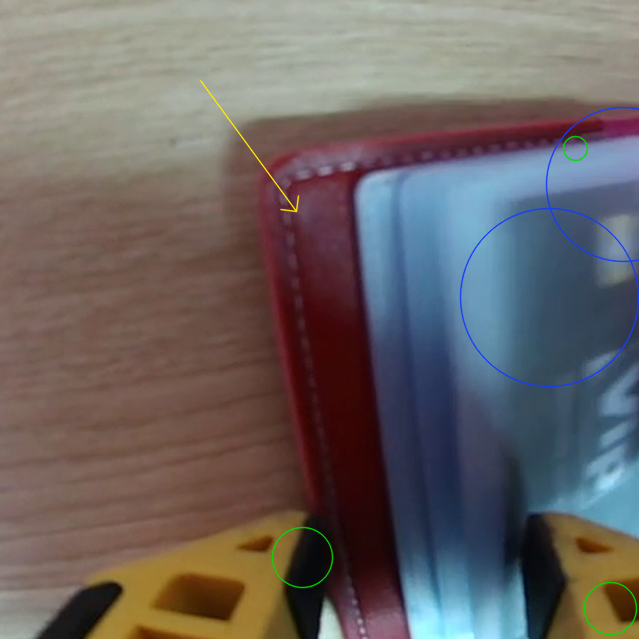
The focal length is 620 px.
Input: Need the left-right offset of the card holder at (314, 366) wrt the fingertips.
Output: Left: 0.6 inches.
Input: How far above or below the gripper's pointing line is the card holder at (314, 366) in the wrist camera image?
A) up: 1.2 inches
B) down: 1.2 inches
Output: A) up: 1.2 inches
